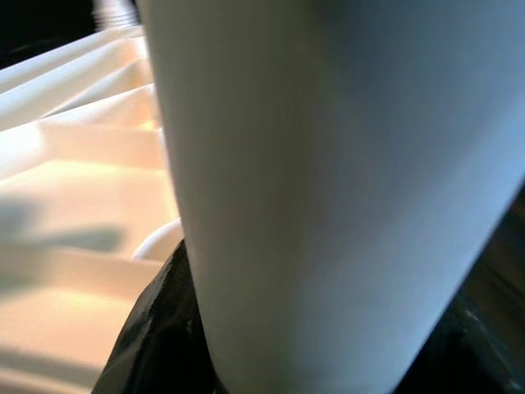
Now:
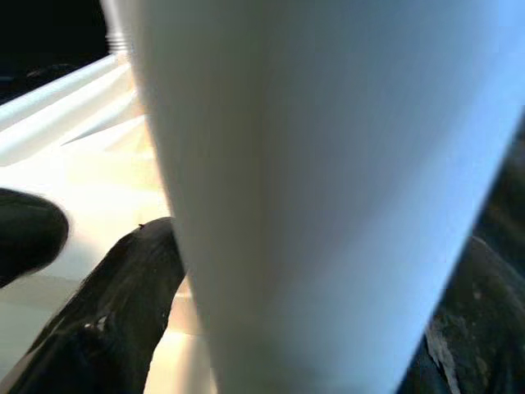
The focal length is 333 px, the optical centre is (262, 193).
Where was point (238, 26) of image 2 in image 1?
out of view
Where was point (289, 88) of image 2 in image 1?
out of view
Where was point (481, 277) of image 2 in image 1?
on the gripper
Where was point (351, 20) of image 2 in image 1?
out of view
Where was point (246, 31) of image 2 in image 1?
out of view
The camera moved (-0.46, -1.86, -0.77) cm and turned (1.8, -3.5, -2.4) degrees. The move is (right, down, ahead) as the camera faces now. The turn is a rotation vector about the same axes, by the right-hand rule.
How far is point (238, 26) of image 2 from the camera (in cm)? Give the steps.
Match in image 1: out of view, so can't triangulate
Depth ≈ 4.5 cm
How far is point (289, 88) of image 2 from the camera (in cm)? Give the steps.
Match in image 1: out of view, so can't triangulate
Depth ≈ 4.4 cm
